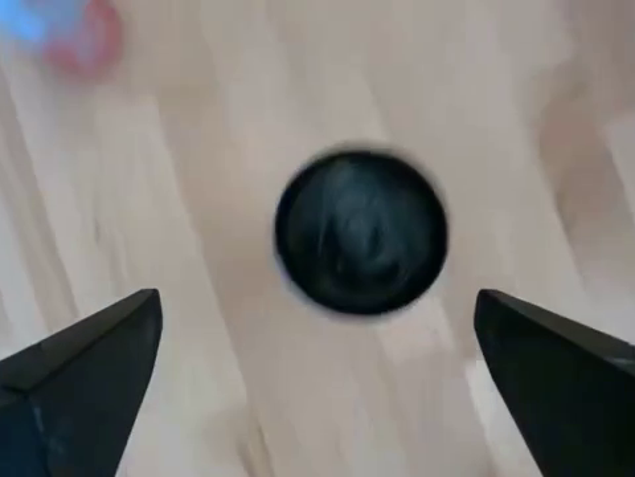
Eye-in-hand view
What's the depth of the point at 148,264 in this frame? It's about 11.2 in away.
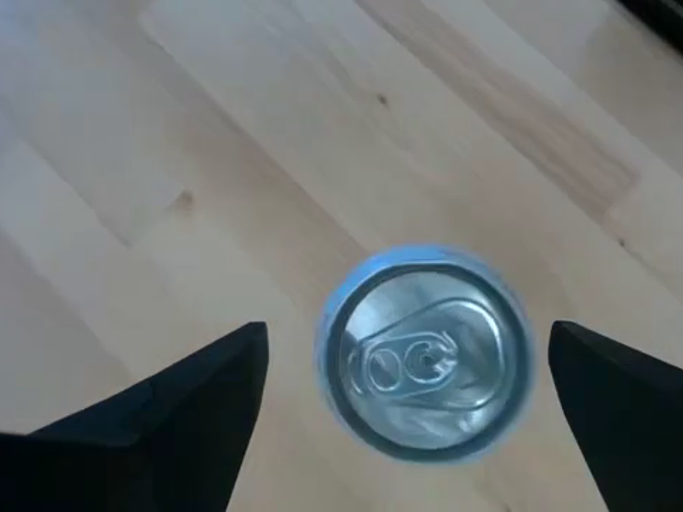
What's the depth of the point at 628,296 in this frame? It's about 8.9 in away.
